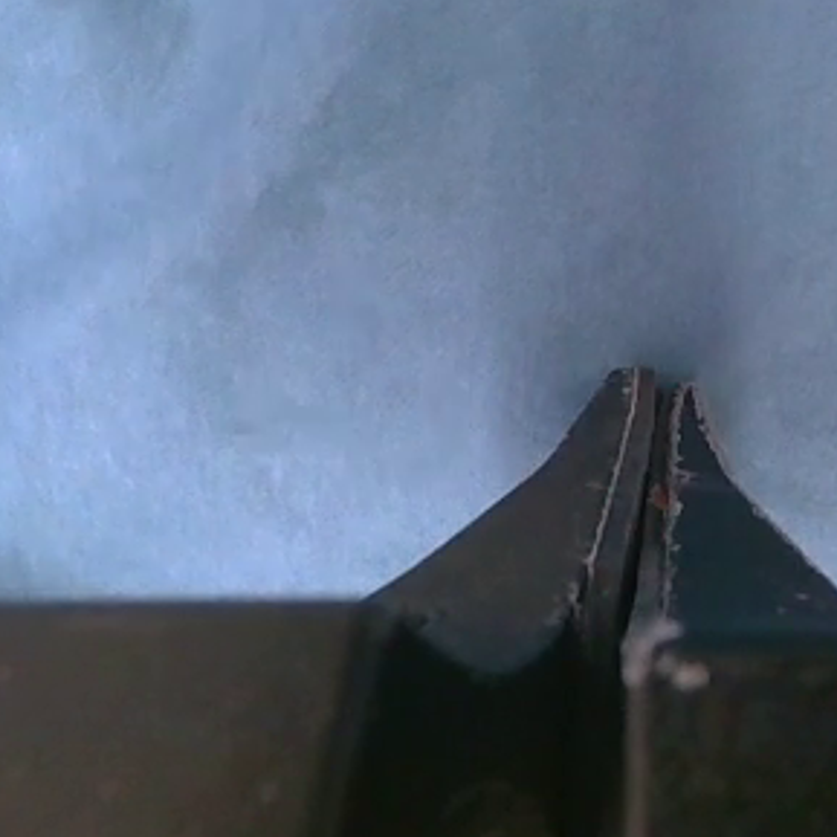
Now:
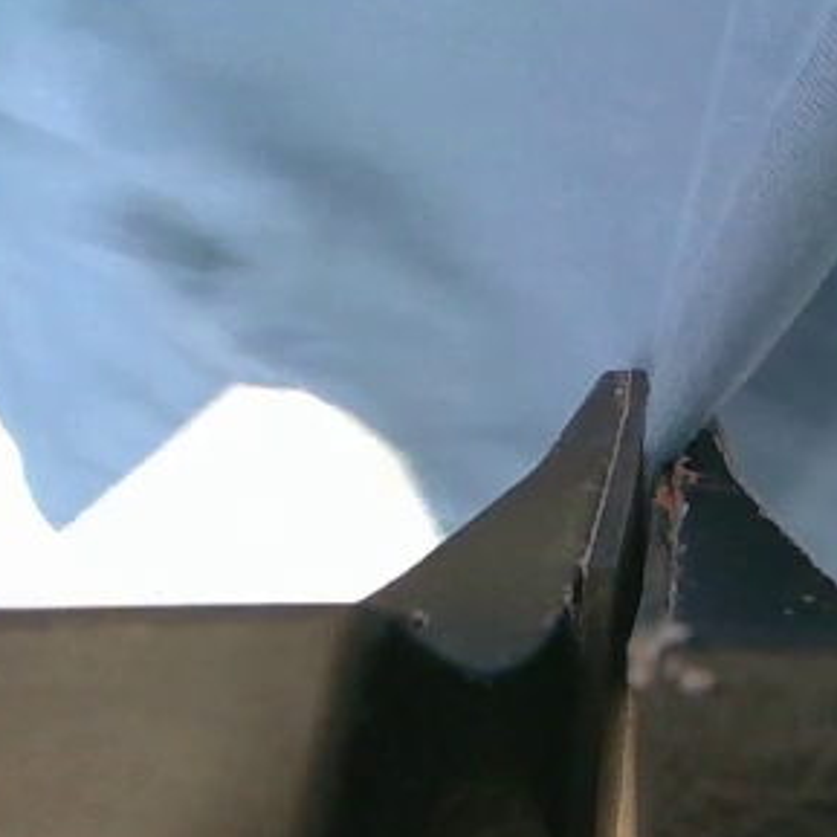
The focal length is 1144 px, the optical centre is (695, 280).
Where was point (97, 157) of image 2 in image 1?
out of view
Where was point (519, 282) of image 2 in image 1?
hidden
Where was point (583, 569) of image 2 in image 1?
on the gripper
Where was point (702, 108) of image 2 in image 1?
hidden
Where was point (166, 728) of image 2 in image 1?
on the gripper
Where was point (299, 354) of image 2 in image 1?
out of view
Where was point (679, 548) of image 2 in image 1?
on the gripper
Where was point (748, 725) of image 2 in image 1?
on the gripper
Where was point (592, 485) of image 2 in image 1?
on the gripper
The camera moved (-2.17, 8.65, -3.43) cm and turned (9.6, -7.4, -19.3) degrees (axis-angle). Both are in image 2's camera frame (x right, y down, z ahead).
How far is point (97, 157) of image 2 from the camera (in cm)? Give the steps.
Match in image 1: out of view, so can't triangulate
Depth ≈ 22.5 cm
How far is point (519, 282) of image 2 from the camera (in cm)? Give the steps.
Match in image 1: hidden, so can't triangulate
Depth ≈ 20.6 cm
